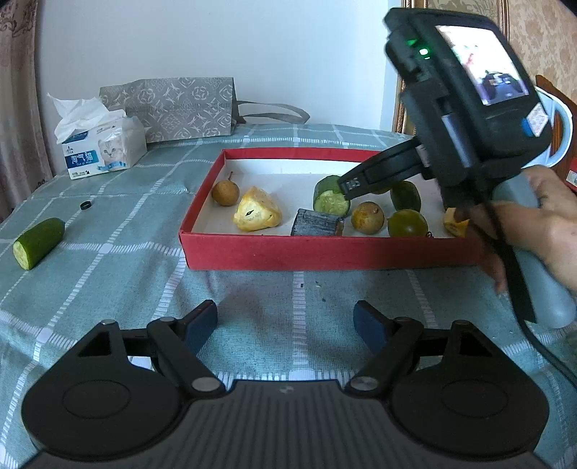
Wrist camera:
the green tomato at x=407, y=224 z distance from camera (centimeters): 20.1
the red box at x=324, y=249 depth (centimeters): 17.9
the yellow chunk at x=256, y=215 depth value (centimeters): 21.5
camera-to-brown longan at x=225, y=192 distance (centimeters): 25.4
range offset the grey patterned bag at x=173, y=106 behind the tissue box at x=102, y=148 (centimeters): 10.2
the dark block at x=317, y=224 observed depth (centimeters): 18.4
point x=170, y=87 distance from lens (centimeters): 41.6
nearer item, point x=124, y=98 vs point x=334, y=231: point x=334, y=231
